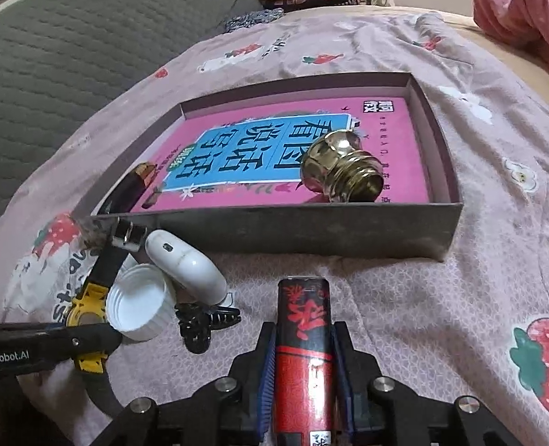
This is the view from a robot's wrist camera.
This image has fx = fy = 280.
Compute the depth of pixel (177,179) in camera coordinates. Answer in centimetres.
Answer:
25.3 cm.
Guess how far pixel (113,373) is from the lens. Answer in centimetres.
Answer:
14.1 cm.
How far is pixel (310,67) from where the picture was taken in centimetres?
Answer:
41.3 cm.
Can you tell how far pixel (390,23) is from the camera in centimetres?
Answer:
60.1 cm.
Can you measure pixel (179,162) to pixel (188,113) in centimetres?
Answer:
12.9 cm.
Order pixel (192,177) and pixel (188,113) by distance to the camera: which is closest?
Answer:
Pixel (192,177).
